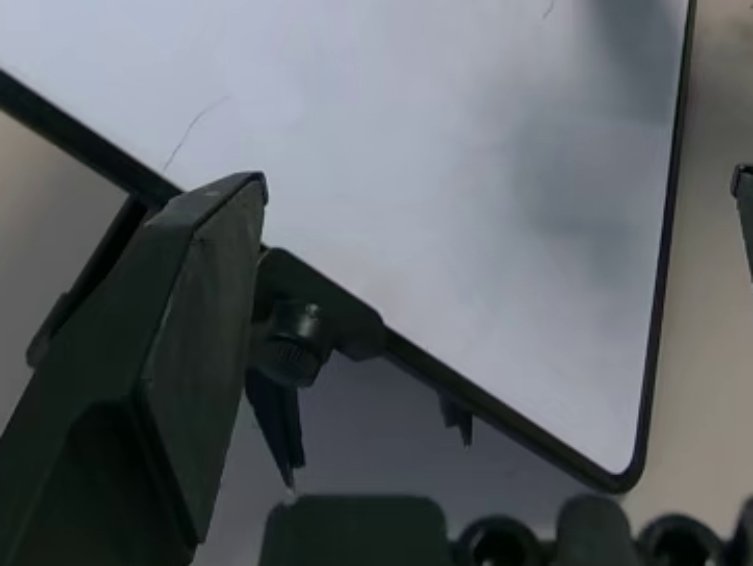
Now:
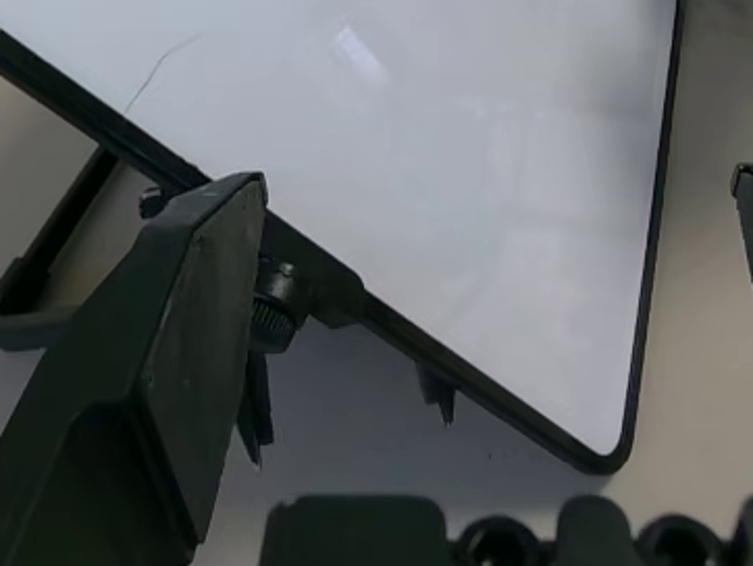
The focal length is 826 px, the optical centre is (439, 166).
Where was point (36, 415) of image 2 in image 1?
on the gripper
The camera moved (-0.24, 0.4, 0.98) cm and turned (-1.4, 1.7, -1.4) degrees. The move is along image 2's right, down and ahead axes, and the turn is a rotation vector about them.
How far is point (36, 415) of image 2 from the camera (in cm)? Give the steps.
Match in image 1: it moves with the camera, so can't triangulate
Depth by eye ≈ 7.6 cm
